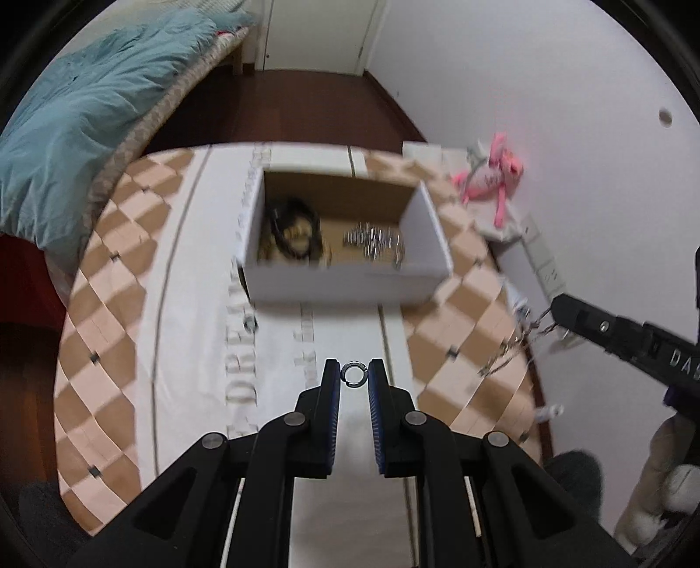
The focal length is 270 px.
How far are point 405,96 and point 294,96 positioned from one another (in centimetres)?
69.8

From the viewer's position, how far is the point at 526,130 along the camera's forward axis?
0.62 meters

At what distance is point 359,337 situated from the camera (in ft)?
0.84

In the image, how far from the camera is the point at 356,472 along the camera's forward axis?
0.647ft

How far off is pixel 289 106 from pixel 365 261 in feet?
4.83

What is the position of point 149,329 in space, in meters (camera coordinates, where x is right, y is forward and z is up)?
(-0.195, 0.206, -0.032)

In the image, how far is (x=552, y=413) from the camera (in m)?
0.58

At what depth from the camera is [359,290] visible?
0.786 ft

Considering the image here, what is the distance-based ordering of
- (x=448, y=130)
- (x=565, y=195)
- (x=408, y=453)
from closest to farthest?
(x=408, y=453) < (x=565, y=195) < (x=448, y=130)

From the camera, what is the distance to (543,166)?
1.977 ft

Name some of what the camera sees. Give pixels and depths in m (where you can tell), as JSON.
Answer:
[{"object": "table cover", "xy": [110, 315]}, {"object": "teal blanket", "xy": [88, 114]}, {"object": "open white cardboard box", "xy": [346, 280], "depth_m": 0.219}, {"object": "chain", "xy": [512, 345]}, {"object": "small silver ring", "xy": [353, 374]}]

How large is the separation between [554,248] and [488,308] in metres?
0.57

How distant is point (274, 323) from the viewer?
24.2 cm

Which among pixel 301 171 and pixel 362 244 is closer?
pixel 301 171

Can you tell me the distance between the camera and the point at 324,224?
30.5cm

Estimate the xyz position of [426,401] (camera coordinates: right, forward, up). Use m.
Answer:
(0.073, 0.240, -0.102)

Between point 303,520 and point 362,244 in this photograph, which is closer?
point 303,520

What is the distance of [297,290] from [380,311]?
0.09 meters
